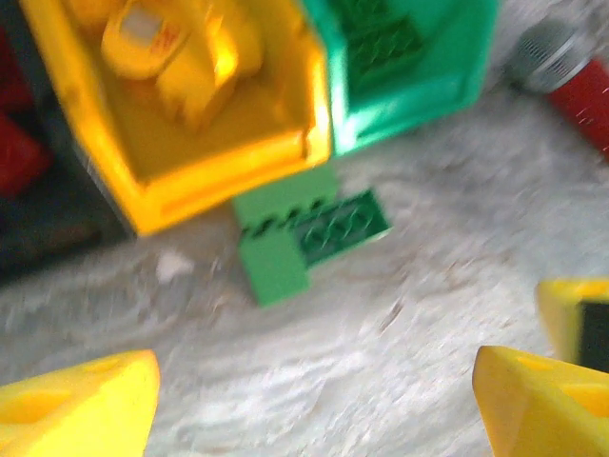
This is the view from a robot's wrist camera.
- In a horizontally flipped print of this photo, which half, right or left, should you tell a friend to check for the part of the green container at (x=419, y=95)?
- left
- In a left-right flipped copy of this image, is the gripper to the left or right of the green lego at (x=381, y=39)?
- right
- From the camera's view, if a tape measure were pulled out from the green lego at (x=381, y=39) to reach the gripper, which way would it extend, right or left?
- left
- When adding a border on one side to centre the yellow container at (x=182, y=182), which side gets the border, right or left?
- left
